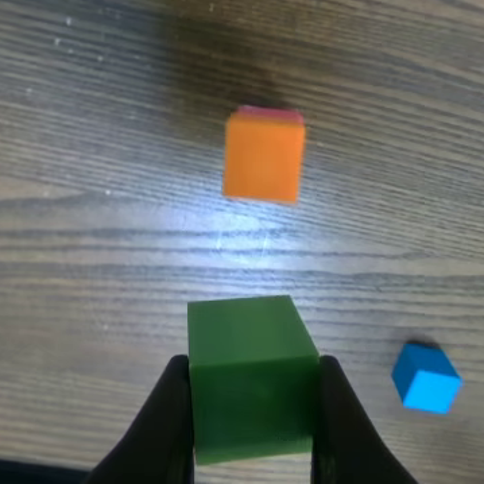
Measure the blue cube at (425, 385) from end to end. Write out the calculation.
Physical size ≈ 3.8 cm
Endpoints: (420, 410), (434, 347)
Size in the image = √((434 − 420)² + (410 − 347)²) = 65 px
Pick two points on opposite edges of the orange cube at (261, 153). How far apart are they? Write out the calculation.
Physical size ≈ 2.9 cm
Endpoints: (224, 150), (302, 157)
Size in the image = √((302 − 224)² + (157 − 150)²) = 78 px
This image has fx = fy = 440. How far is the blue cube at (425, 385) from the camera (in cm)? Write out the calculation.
Depth = focal length × physical size ÷ size in the image = 440 × 3.8 ÷ 65 = 25.7 cm
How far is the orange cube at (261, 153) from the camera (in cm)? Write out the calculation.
Depth = focal length × physical size ÷ size in the image = 440 × 2.9 ÷ 78 = 16.4 cm
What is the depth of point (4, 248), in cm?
24.3
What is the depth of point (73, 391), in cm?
28.0
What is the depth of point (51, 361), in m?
0.272
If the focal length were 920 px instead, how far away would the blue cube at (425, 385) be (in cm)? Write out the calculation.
Depth = focal length × physical size ÷ size in the image = 920 × 3.8 ÷ 65 = 53.8 cm
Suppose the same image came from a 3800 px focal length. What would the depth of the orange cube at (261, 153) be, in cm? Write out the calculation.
Depth = focal length × physical size ÷ size in the image = 3800 × 2.9 ÷ 78 = 141.3 cm
